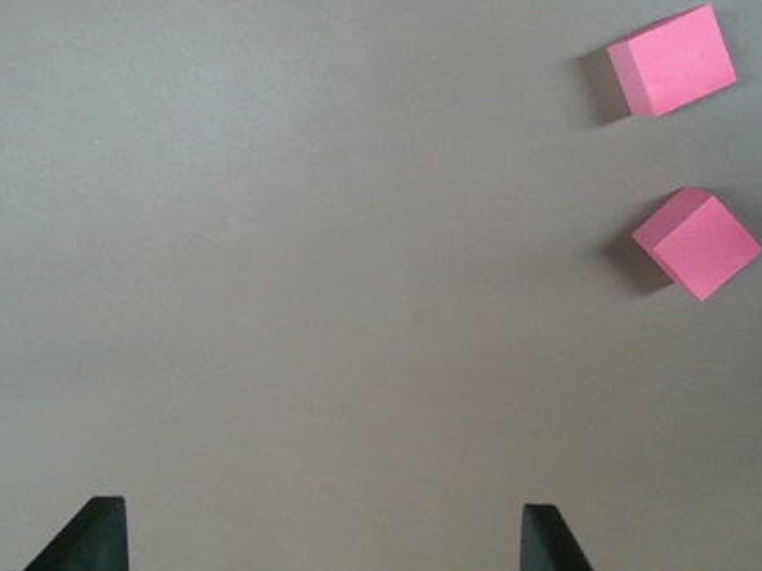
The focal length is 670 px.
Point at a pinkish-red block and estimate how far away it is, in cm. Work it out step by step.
Pixel: (676, 61)
Edge pixels: (657, 23), (688, 101)
Size in the image = sqrt((688 - 657)^2 + (101 - 23)^2) = 84 px
True size ≈ 6.1 cm
Depth = focal length * true size / size in the image = 670 * 6.1 / 84 = 48.7 cm
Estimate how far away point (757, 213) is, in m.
0.558
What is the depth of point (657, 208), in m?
0.564
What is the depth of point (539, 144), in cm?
55.9
